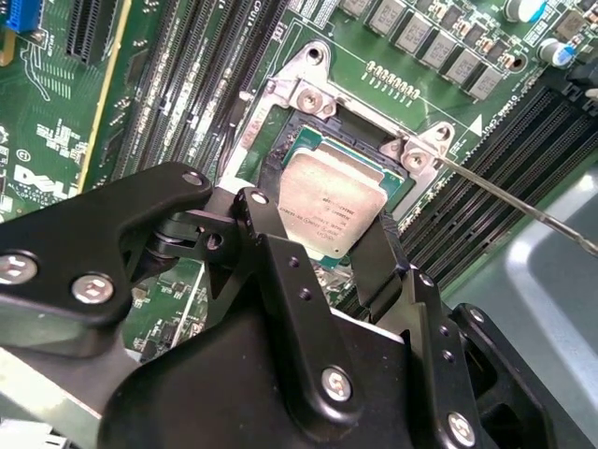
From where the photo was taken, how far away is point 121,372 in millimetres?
63

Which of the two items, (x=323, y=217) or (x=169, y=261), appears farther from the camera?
(x=323, y=217)

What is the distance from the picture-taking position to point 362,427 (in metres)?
0.067

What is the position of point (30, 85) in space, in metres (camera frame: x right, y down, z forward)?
(-0.095, -0.048, 0.130)

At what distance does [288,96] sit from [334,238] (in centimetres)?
5.9

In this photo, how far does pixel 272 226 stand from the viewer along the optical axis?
0.104 m

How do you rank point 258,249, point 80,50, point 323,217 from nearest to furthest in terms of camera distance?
point 258,249 < point 80,50 < point 323,217

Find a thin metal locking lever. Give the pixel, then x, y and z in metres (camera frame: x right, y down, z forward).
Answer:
(526,208), at (0.061, -0.004, 0.099)

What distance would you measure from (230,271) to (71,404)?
58 mm

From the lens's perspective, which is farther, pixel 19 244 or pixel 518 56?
pixel 518 56

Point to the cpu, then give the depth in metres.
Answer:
[332, 209], 0.146 metres

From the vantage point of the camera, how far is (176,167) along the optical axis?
0.108m

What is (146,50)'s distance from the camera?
116mm

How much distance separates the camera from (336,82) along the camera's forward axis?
0.423 ft

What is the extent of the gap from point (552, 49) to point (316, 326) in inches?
4.65

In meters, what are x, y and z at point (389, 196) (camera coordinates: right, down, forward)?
(0.037, -0.010, 0.150)

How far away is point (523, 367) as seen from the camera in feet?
0.331

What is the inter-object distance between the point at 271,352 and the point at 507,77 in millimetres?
122

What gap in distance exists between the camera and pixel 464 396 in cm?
7.8
